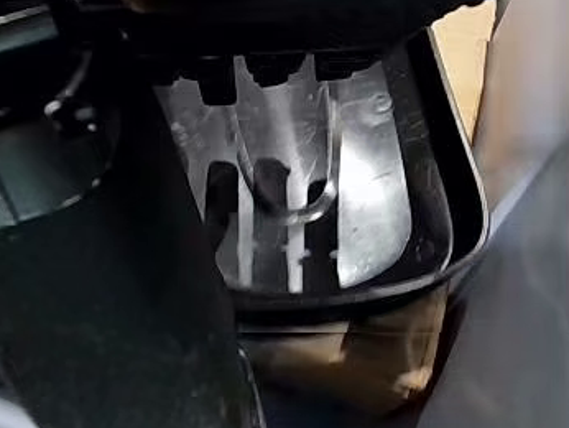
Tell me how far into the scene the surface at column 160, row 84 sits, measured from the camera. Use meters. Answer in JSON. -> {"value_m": 0.067}
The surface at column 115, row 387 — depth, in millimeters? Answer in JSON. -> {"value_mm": 69}
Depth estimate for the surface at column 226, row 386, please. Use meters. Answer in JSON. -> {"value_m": 0.080}
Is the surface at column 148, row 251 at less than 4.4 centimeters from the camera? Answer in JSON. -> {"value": false}
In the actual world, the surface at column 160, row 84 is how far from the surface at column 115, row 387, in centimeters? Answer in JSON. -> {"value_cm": 4.3}
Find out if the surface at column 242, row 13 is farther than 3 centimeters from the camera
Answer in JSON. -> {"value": true}
